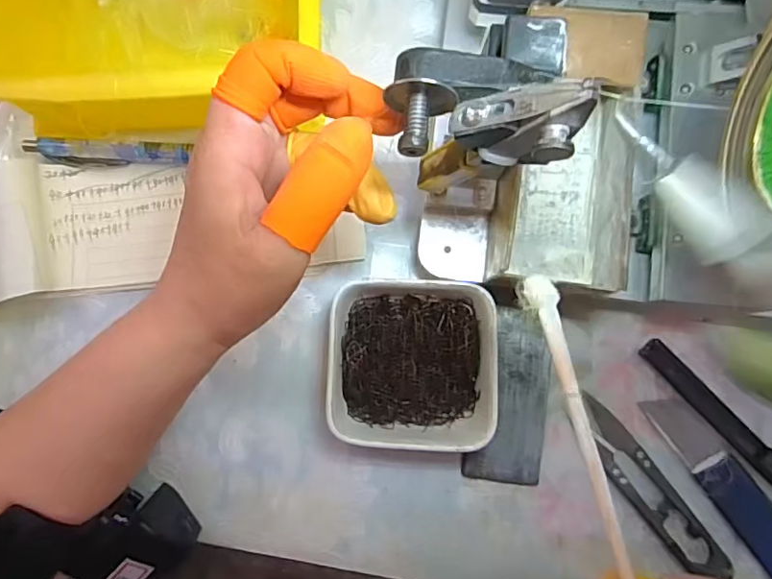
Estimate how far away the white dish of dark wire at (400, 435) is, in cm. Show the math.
Endpoints: (326, 366), (497, 366)
Actual size ≈ 8.7 cm
Size in the image = 497 − 326 = 171 px
Focal length ≈ 540 px
Depth = focal length × actual size / size in the image = 540 × 8.7 / 171 = 27.5 cm
